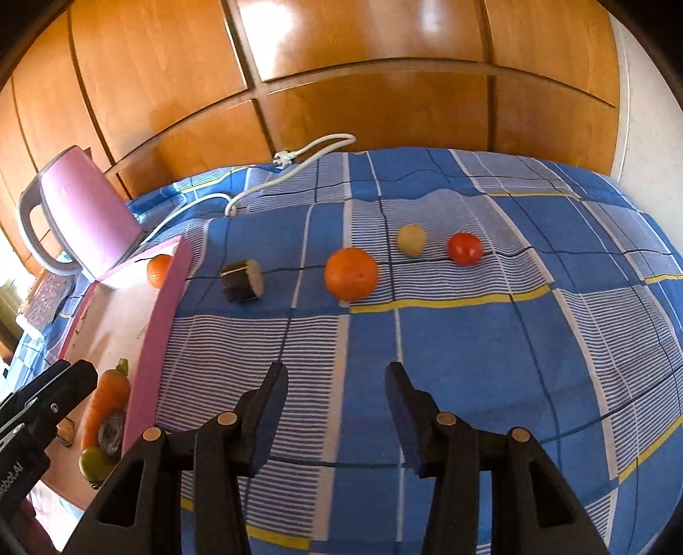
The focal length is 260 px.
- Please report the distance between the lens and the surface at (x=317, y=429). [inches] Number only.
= 5.3
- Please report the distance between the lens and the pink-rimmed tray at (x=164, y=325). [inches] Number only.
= 7.8
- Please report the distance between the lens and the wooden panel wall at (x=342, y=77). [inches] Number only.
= 11.7
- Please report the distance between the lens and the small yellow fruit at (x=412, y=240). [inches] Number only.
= 8.1
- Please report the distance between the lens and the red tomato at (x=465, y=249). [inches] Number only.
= 7.4
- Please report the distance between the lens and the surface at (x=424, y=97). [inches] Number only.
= 12.2
